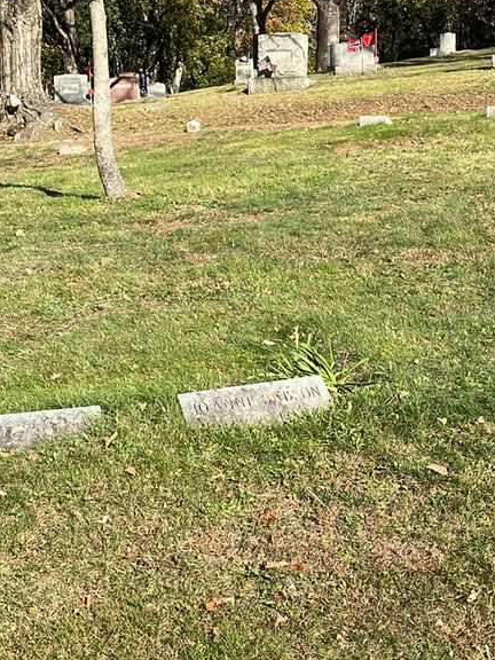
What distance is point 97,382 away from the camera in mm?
5183

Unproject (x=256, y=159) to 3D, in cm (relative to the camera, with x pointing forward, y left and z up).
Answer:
(1250, -13, 239)

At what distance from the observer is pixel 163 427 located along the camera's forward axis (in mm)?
4471

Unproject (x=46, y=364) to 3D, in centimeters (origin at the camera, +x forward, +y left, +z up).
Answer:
(555, 127, -23)

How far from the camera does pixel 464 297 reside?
5925 mm

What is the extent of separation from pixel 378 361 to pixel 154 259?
3237 millimetres

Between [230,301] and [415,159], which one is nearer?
[230,301]

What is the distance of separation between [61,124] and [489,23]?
112 feet

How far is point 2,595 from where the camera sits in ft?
10.8

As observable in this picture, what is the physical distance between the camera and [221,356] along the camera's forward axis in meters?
5.33

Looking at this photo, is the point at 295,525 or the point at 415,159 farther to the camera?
the point at 415,159

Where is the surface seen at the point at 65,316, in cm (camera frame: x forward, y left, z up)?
(649, 134, 9)

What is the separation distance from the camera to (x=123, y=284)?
23.3 feet

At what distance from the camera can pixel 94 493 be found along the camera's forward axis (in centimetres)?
397

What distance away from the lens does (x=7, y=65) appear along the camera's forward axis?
17.7m

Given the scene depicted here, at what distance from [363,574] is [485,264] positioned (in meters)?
3.91

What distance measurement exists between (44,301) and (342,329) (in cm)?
260

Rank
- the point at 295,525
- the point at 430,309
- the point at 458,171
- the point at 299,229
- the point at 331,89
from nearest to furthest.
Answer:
the point at 295,525
the point at 430,309
the point at 299,229
the point at 458,171
the point at 331,89

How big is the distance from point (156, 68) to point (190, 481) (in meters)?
45.1

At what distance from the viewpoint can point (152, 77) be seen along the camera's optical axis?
4584 centimetres

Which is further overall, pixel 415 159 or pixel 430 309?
pixel 415 159

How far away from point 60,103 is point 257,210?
47.5 ft

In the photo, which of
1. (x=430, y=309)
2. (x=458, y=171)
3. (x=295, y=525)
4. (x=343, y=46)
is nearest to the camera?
(x=295, y=525)
